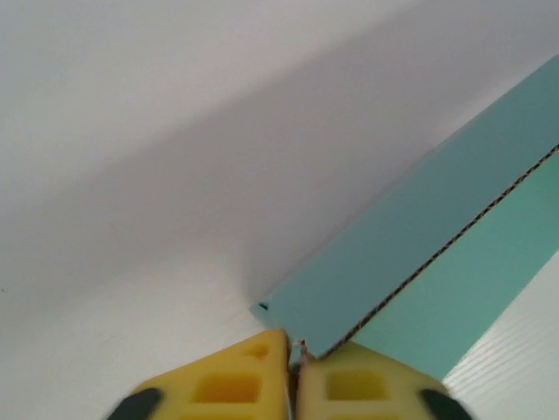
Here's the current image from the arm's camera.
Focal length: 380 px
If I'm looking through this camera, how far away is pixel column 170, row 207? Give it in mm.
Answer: roughly 213 millimetres
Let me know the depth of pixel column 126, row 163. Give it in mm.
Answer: roughly 213 millimetres
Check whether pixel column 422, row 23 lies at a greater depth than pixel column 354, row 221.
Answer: yes
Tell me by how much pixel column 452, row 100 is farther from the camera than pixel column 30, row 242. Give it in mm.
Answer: roughly 40 millimetres
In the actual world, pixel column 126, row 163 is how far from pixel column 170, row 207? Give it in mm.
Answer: roughly 35 millimetres
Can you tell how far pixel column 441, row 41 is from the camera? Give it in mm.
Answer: roughly 247 millimetres
